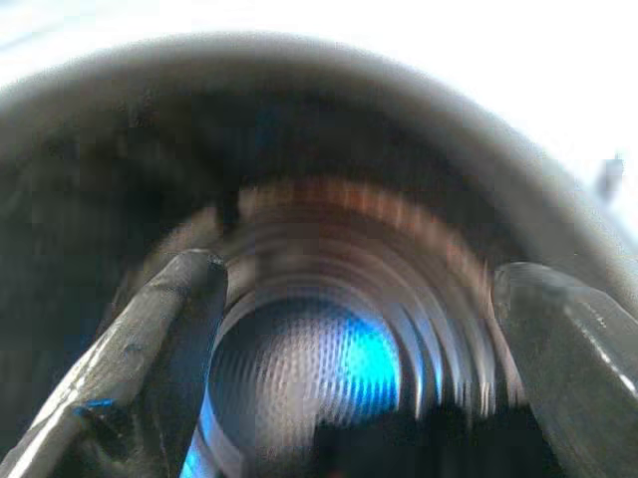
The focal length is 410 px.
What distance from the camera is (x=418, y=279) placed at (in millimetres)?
617

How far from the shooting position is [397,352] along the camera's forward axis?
2.022 ft

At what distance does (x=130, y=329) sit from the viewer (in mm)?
62

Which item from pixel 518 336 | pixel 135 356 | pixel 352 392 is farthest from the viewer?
pixel 352 392

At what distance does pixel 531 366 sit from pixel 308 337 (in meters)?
0.580

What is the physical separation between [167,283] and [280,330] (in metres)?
0.588

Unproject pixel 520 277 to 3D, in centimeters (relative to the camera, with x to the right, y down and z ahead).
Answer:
(4.1, 0.8, 8.4)

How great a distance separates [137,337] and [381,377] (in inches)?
23.25

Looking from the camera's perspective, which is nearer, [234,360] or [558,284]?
[558,284]

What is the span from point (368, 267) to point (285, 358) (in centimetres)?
19.2

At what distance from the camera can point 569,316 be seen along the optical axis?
6.7cm

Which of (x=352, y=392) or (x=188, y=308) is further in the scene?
(x=352, y=392)

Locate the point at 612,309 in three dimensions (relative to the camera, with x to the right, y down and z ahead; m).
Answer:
(0.048, 0.012, 0.067)

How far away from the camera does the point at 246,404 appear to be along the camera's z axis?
1.966ft

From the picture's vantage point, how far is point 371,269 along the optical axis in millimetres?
654

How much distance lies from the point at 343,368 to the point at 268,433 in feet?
0.466

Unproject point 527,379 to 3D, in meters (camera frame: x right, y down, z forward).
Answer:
(0.041, 0.028, 0.080)

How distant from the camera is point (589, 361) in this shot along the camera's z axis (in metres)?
0.063

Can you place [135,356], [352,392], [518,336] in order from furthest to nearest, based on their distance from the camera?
[352,392]
[518,336]
[135,356]

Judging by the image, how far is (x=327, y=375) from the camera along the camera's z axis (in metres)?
0.614

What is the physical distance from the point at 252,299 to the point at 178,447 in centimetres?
60.5

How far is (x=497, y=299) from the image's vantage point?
0.094 m

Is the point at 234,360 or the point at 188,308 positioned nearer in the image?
the point at 188,308
